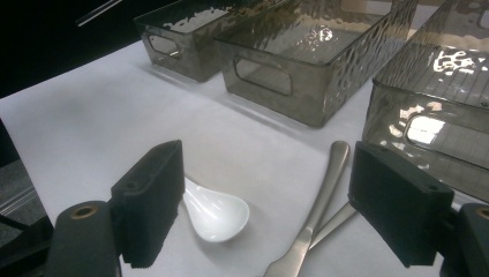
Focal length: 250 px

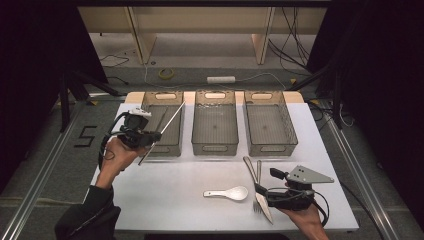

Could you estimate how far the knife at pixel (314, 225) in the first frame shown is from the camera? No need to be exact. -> 7 in
